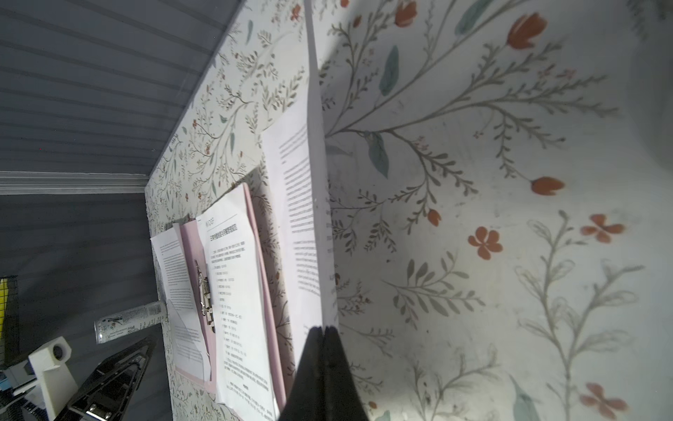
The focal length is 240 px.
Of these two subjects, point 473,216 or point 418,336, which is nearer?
point 473,216

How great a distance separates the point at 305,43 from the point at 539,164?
0.694 feet

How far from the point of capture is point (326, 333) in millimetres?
87

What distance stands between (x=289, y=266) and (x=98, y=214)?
31.71 inches

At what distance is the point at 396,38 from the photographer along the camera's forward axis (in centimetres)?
16.7

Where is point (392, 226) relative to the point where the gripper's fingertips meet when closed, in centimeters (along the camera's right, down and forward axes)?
(5.2, -3.6, 8.4)

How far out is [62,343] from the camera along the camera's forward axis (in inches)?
13.00

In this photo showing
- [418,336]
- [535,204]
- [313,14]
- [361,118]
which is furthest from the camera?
[313,14]

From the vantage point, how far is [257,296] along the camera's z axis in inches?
11.92

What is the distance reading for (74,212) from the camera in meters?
0.689

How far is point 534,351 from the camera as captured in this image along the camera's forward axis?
125mm

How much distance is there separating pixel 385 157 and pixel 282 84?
152 millimetres

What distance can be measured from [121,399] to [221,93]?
0.421 metres

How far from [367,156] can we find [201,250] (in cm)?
38.6

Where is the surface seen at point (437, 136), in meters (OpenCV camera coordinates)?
(0.073, -0.041, 0.153)

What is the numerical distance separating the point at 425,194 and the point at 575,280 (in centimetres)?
8.1

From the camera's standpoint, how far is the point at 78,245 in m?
0.678

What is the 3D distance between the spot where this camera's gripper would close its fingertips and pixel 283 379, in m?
0.242

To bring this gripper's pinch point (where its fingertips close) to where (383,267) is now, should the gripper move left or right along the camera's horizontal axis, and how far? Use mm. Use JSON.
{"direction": "right", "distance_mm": 47}

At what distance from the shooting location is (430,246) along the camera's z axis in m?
0.160

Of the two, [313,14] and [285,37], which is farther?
[285,37]

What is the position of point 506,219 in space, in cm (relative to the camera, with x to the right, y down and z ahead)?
(10.1, 0.7, 13.1)

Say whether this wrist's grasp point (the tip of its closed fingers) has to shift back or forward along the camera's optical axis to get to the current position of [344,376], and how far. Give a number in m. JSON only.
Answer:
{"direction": "back", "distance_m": 0.027}

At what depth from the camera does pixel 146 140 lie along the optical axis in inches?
24.55

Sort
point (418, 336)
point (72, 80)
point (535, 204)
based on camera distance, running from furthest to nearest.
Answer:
point (72, 80)
point (418, 336)
point (535, 204)

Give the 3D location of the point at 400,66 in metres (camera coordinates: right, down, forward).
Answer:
(0.054, -0.092, 0.167)

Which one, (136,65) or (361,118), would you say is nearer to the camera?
(361,118)
